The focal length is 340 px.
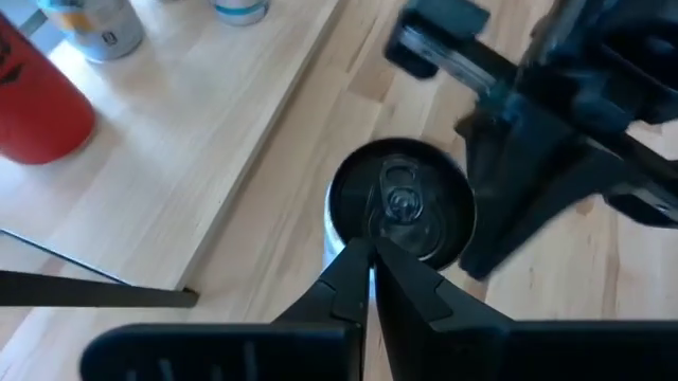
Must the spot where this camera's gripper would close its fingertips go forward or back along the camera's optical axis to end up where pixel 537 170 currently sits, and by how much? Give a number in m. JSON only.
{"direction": "forward", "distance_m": 0.038}

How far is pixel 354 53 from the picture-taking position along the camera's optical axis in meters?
0.356

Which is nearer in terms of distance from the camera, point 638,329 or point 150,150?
point 638,329

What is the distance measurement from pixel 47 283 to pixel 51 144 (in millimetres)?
162

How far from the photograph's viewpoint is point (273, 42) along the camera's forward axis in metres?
0.298

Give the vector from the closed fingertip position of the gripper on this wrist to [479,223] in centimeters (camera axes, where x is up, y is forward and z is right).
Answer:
(0.5, 4.5, 5.2)

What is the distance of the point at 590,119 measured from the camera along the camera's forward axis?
137 mm

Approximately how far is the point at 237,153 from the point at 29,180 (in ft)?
0.468

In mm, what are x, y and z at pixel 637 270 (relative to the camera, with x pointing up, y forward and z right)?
(-63, 276, 241)

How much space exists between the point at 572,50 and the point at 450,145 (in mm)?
182

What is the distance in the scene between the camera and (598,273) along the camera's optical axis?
0.274 m

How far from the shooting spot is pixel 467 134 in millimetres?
187

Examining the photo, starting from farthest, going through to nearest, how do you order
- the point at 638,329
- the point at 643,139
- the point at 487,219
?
the point at 643,139
the point at 487,219
the point at 638,329

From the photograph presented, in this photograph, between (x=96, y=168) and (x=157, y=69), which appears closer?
(x=96, y=168)

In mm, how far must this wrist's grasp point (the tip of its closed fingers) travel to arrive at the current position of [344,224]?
26

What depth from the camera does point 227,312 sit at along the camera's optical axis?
0.820 feet

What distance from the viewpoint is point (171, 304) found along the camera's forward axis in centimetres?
20.9

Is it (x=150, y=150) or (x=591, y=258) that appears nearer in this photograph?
(x=150, y=150)

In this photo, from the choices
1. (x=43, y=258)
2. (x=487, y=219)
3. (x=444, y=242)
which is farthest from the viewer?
(x=43, y=258)

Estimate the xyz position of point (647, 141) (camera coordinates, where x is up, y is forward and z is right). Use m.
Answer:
(0.051, 0.327, 0.295)

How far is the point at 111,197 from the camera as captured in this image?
0.234 m

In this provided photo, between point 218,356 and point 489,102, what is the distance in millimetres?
157

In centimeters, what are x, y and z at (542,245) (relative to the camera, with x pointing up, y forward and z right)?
(-4.2, 28.2, 16.7)

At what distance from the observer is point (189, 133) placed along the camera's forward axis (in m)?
0.258

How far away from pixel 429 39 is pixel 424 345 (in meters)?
0.138

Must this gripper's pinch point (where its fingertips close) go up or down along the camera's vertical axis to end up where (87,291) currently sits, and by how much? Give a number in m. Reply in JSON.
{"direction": "down", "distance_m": 0.020}

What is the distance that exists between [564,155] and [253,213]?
21.8 centimetres
